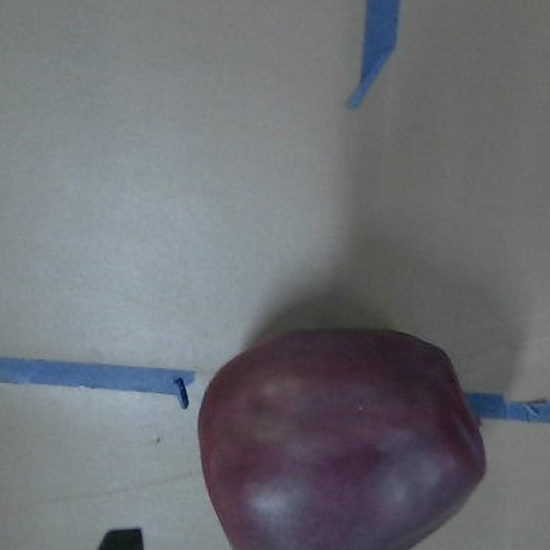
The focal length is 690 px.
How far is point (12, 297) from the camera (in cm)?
24.3
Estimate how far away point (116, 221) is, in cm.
23.2
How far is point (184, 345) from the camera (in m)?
0.245
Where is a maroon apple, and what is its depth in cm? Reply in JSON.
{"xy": [343, 444], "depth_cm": 19.8}
